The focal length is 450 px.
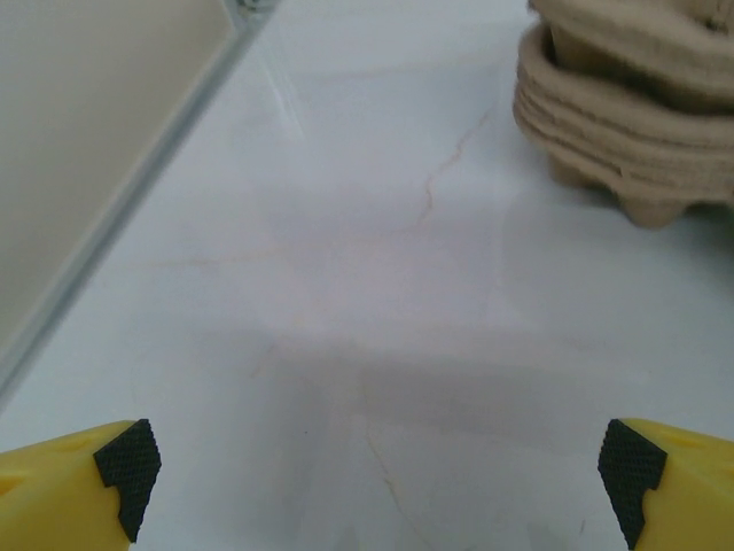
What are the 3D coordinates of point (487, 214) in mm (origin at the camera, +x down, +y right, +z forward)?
(-30, 60, 224)

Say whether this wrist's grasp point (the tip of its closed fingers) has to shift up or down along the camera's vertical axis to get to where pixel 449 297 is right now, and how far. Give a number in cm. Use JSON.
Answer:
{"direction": "up", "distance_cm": 2.5}

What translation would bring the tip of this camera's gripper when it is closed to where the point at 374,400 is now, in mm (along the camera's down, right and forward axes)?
(16, 1, 89)

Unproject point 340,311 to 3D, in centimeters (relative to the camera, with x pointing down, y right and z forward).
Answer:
(1.7, -1.3, 20.9)

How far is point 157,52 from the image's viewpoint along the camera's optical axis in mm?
398

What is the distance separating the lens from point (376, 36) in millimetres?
346

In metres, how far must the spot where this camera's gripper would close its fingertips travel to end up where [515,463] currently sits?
0.09

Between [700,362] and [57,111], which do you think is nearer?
[700,362]

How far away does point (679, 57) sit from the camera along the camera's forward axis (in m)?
0.13

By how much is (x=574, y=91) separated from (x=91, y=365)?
0.24 m

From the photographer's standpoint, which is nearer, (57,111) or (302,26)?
(57,111)

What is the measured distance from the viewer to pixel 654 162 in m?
0.15

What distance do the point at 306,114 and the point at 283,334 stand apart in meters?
0.17

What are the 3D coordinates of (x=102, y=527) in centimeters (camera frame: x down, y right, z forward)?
(4.4, -4.6, 7.8)

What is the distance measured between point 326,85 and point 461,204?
0.15 meters

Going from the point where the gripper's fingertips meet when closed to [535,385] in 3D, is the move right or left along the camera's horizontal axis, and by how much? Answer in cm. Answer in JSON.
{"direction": "right", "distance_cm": 6.3}

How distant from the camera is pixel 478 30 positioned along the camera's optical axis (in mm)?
322

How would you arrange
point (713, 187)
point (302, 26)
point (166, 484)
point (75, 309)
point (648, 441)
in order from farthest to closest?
point (302, 26) → point (75, 309) → point (166, 484) → point (713, 187) → point (648, 441)

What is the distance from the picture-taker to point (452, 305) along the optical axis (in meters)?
0.20

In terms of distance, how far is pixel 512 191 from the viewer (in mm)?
229

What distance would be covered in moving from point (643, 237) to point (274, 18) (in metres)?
0.36

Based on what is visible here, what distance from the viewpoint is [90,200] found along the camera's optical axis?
34.6 centimetres

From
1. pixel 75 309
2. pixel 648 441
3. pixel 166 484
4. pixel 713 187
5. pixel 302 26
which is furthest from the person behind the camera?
pixel 302 26

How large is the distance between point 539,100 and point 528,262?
0.228 ft

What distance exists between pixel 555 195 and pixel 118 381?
228 mm

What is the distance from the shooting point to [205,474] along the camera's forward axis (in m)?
0.18

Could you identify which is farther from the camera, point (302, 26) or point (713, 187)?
point (302, 26)
